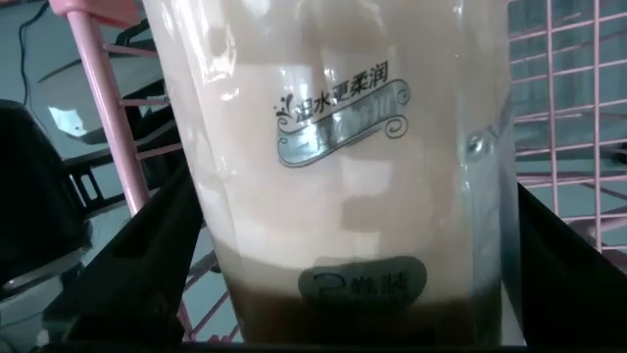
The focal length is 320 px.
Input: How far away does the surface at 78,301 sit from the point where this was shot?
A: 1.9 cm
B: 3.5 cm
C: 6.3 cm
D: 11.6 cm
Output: C: 6.3 cm
